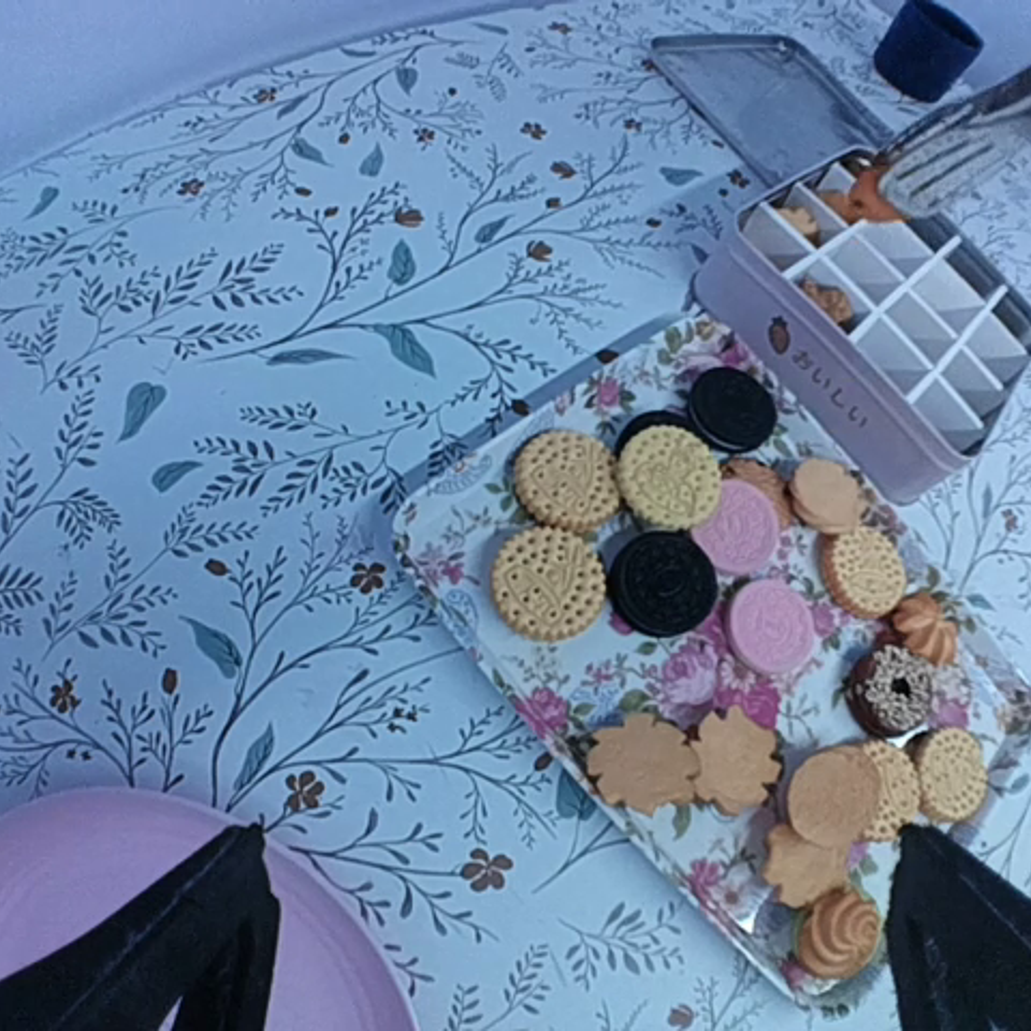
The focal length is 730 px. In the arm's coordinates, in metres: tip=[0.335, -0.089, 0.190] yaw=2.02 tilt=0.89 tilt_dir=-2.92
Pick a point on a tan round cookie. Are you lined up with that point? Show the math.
Tan round cookie: at (548, 574)
Where the gripper would land if lowered straight down: (451, 831)
Offset right in the image ≈ 0.034 m
Offset up in the image ≈ 0.103 m
Image right, in the arm's axes = (cos(yaw), sin(yaw)) = (cos(2.02), sin(2.02)) = (-0.434, 0.901)
Image up, in the arm's axes = (-sin(yaw), cos(yaw)) = (-0.901, -0.434)
Move = offset right × image right + offset up × image up = 0.034 × (-0.434, 0.901) + 0.103 × (-0.901, -0.434) = (-0.108, -0.014) m
Target = tip + move = (0.335, -0.089) + (-0.108, -0.014) = (0.227, -0.103) m
Distance to move = √((-0.108)² + (-0.014)²) = 0.109 m
Lined up (within 0.02 m)? 0.109 ≥ 0.02, so no
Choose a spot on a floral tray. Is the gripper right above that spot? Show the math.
Floral tray: at (572, 688)
Where the gripper would land if lowered straight down: (451, 831)
Offset right in the image ≈ 0.047 m
Offset up in the image ≈ 0.058 m
Image right, in the arm's axes = (cos(yaw), sin(yaw)) = (cos(2.02), sin(2.02)) = (-0.434, 0.901)
Image up, in the arm's axes = (-sin(yaw), cos(yaw)) = (-0.901, -0.434)
Move = offset right × image right + offset up × image up = 0.047 × (-0.434, 0.901) + 0.058 × (-0.901, -0.434) = (-0.073, 0.017) m
Target = tip + move = (0.335, -0.089) + (-0.073, 0.017) = (0.262, -0.072) m
Distance to move = √((-0.073)² + 0.017²) = 0.075 m
Lined up (within 0.02 m)? 0.075 ≥ 0.02, so no
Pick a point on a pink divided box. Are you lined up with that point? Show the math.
Pink divided box: at (911, 385)
Where the gripper would land if lowered straight down: (451, 831)
Offset right in the image ≈ 0.218 m
Offset up in the image ≈ 0.209 m
Image right, in the arm's axes = (cos(yaw), sin(yaw)) = (cos(2.02), sin(2.02)) = (-0.434, 0.901)
Image up, in the arm's axes = (-sin(yaw), cos(yaw)) = (-0.901, -0.434)
Move = offset right × image right + offset up × image up = 0.218 × (-0.434, 0.901) + 0.209 × (-0.901, -0.434) = (-0.283, 0.106) m
Target = tip + move = (0.335, -0.089) + (-0.283, 0.106) = (0.052, 0.017) m
Distance to move = √((-0.283)² + 0.106²) = 0.302 m
Lined up (within 0.02 m)? 0.302 ≥ 0.02, so no
